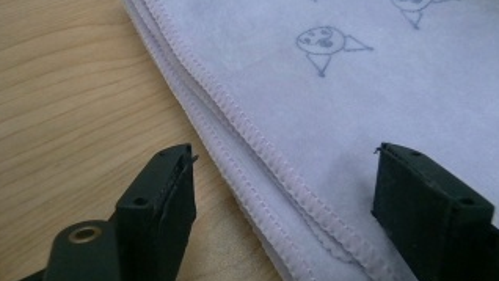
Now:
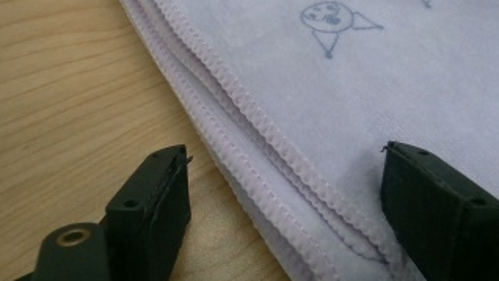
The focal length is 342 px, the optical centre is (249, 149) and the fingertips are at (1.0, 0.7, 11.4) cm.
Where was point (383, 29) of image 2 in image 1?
[373, 50]
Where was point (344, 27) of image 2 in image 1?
[336, 49]
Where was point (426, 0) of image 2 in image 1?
[414, 22]
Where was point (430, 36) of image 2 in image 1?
[417, 56]
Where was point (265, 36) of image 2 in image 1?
[262, 60]
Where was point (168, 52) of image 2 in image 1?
[179, 79]
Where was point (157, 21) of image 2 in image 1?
[171, 50]
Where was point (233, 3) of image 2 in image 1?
[233, 32]
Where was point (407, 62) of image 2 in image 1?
[394, 79]
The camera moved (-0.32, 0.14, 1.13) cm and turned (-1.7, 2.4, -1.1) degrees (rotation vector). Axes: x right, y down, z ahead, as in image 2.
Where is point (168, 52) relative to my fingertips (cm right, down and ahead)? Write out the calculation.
In image 1: (179, 79)
Lens distortion: small
Corrected for the turn = (179, 79) rotated by (1.7, -2.4, 1.1) degrees = (165, 66)
Shift in y = 66 - 52 = 14 px
Pixels from centre = 66 - 149 = -83 px
Depth = (focal length × move down - pixels from centre × move ahead) / shift = (342 × 0.14 - (-83) × 1.13) / 14 = (47.88 - (-93.79)) / 14 = 141.67 / 14 = 10.1 cm
Right of the camera = (x - centre x) × depth / focal length = (168 - 249) × 10.1 / 342 = -2.4 cm
Down from the camera = (y - centre y) × depth / focal length = (52 - 149) × 10.1 / 342 = -2.9 cm
Offset = (right, down, depth) - fingertips = (-2.4, -2.9, 10.1) - (1.0, 0.7, 11.4) = (-3.4, -3.6, -1.3) cm
Between the fingers? no
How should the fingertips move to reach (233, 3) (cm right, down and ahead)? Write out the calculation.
In image 1: (233, 32)
Lens distortion: small
Corrected for the turn = (233, 32) rotated by (1.7, -2.4, 1.1) degrees = (221, 20)
Shift in y = 20 - 3 = 17 px
Pixels from centre = 20 - 149 = -129 px
Depth = (focal length × move down - pixels from centre × move ahead) / shift = (342 × 0.14 - (-129) × 1.13) / 17 = (47.88 - (-145.77)) / 17 = 193.65 / 17 = 11.4 cm
Right of the camera = (x - centre x) × depth / focal length = (233 - 249) × 11.4 / 342 = -0.5 cm
Down from the camera = (y - centre y) × depth / focal length = (3 - 149) × 11.4 / 342 = -4.9 cm
Offset = (right, down, depth) - fingertips = (-0.5, -4.9, 11.4) - (1.0, 0.7, 11.4) = (-1.5, -5.6, 0.0) cm
Between the fingers? no
